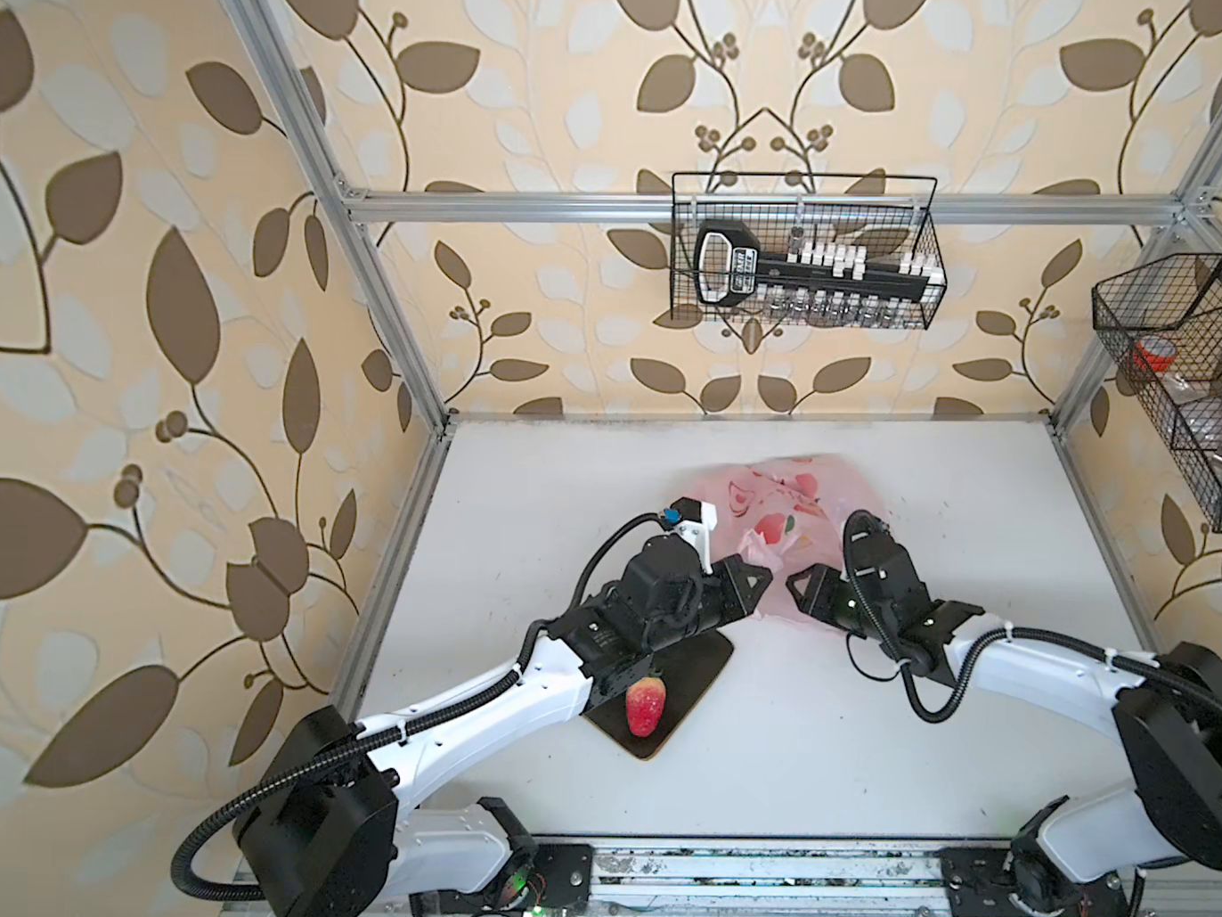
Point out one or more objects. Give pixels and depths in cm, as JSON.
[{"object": "red capped item in basket", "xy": [1156, 352], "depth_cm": 89.5}, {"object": "black tool set in basket", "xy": [731, 267], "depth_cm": 86.0}]
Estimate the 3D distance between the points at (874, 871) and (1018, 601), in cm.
44.9
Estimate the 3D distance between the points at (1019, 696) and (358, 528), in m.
0.94
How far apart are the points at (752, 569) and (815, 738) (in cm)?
27.8
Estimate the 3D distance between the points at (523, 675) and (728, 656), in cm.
42.5
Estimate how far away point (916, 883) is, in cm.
76.0
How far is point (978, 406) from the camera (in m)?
1.25
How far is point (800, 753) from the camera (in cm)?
84.9
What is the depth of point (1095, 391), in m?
1.18
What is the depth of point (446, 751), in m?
0.46
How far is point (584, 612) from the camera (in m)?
0.62
